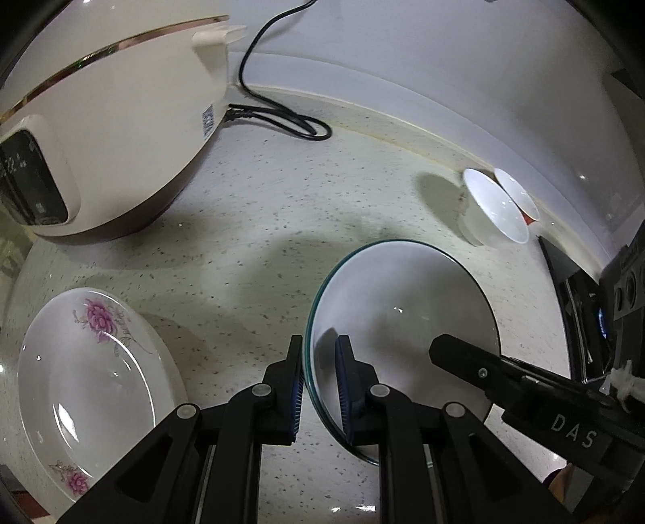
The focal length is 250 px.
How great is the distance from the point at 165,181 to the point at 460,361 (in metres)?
0.215

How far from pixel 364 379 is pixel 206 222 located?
0.175 metres

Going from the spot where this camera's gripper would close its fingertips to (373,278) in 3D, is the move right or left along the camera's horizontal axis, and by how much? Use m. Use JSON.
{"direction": "right", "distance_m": 0.029}

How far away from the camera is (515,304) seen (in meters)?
0.234

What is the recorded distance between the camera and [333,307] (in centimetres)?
12.3

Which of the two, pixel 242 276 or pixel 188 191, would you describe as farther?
pixel 188 191

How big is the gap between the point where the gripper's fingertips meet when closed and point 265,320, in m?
0.050

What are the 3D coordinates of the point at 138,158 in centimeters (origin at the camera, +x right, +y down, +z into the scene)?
(-11.6, -7.5, 11.4)

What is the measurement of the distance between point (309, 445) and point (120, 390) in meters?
0.122

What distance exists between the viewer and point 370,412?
7.0 cm

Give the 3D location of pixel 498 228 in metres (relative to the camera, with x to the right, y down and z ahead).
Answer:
(0.182, -0.050, 0.204)

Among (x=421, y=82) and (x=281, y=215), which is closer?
(x=281, y=215)

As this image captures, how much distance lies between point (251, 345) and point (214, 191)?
5.77 inches

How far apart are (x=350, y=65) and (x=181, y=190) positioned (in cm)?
26.7

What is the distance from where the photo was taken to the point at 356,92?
10.93 inches

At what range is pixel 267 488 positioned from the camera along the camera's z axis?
0.359 feet

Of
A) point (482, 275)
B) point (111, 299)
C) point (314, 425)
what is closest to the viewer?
point (111, 299)

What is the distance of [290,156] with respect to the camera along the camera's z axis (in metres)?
0.257

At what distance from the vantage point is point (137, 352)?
0.342 feet

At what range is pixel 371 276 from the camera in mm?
132

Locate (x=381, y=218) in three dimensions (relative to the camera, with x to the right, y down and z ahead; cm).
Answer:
(6.1, -5.9, 23.9)

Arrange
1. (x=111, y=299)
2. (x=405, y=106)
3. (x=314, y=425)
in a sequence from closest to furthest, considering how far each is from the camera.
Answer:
(x=111, y=299), (x=314, y=425), (x=405, y=106)

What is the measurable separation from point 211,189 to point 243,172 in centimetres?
3.8

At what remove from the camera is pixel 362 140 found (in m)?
0.314

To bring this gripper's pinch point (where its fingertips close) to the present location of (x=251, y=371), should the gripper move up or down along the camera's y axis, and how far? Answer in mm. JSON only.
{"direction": "down", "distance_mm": 25}

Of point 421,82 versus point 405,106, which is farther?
point 405,106

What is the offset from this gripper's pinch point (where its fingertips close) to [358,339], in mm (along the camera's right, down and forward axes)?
(22, 0, 6)
